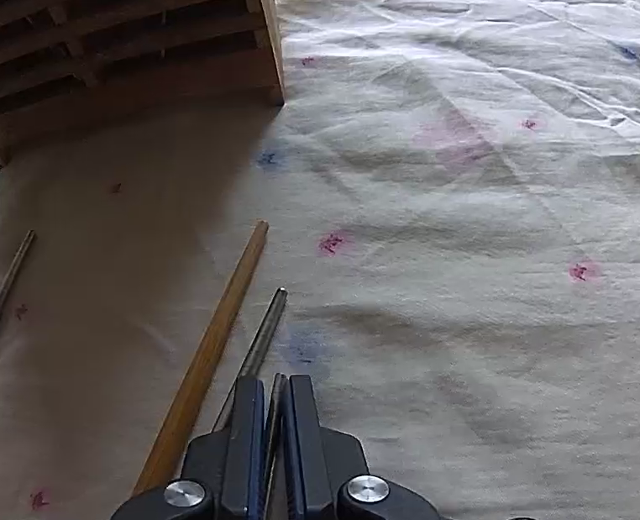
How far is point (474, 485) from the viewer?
11.1 cm

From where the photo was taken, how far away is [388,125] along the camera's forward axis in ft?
0.603

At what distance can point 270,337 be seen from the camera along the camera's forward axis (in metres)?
0.141

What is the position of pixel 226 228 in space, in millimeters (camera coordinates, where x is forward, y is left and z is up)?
(166, 30, 10)

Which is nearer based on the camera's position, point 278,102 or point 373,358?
point 373,358

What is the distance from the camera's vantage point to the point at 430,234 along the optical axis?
0.506ft

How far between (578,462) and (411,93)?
144mm

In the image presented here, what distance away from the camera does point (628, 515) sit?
9.9 centimetres

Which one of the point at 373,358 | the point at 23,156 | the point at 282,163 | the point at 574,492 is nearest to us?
the point at 574,492

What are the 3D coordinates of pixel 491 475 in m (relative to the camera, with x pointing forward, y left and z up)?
(0.112, -0.042, -0.051)

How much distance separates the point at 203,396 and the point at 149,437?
19 millimetres

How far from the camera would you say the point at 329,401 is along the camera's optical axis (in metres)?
0.129

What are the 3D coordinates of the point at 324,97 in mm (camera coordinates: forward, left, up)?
(198, -3, 64)

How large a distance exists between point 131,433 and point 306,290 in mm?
64

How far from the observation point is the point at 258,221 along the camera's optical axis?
163mm

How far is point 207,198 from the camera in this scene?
174 millimetres

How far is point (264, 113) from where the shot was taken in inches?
7.75

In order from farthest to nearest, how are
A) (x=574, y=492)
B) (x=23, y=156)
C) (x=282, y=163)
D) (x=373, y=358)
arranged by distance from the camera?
(x=23, y=156) > (x=282, y=163) > (x=373, y=358) > (x=574, y=492)

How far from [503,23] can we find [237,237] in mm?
163

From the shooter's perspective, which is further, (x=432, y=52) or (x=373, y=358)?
(x=432, y=52)

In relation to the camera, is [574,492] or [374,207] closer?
[574,492]

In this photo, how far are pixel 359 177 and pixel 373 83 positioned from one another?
0.053m

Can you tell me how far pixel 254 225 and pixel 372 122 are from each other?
6.0 cm
